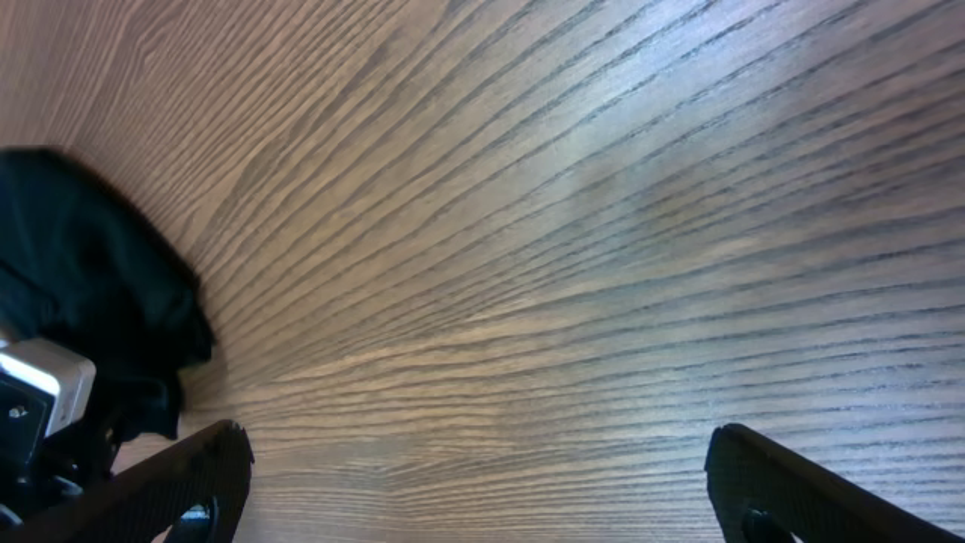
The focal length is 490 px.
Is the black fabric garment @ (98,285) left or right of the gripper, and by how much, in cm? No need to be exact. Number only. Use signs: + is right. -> -26
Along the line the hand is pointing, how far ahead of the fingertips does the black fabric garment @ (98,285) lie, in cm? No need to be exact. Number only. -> 23
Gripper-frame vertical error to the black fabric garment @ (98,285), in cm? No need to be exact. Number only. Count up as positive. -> -8
